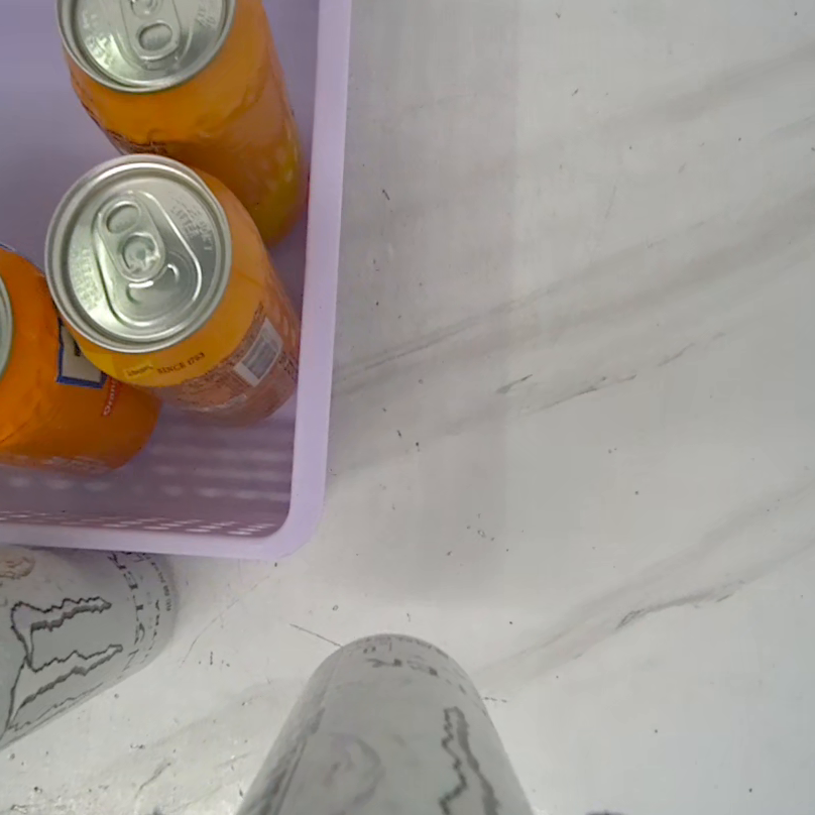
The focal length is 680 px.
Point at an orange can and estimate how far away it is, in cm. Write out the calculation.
Position in the image: (161, 13)
Edges: (86, 108), (277, 55)
Size in pixels = √((277 − 86)² + (108 − 55)²) = 198 px
Actual size ≈ 6.1 cm
Depth = focal length × actual size ÷ size in pixels = 680 × 6.1 ÷ 198 = 20.9 cm
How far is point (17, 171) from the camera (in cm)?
31.8
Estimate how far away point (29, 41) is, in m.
0.32
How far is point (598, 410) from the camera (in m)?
0.30
